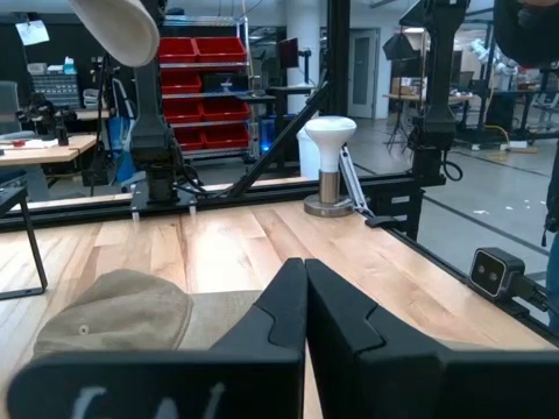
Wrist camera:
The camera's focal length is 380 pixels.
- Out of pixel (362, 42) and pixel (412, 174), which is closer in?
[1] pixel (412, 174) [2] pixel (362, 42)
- 1
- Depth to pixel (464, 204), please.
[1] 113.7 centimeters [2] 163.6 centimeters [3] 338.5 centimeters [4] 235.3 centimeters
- 3
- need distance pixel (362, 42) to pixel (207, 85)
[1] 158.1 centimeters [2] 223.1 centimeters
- 2
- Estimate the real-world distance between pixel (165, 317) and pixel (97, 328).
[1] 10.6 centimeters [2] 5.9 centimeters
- 2
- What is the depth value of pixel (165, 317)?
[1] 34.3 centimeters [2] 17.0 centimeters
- 1
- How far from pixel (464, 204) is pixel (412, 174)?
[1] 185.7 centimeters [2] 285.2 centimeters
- 2
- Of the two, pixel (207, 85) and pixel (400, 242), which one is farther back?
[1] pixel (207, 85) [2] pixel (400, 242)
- 1
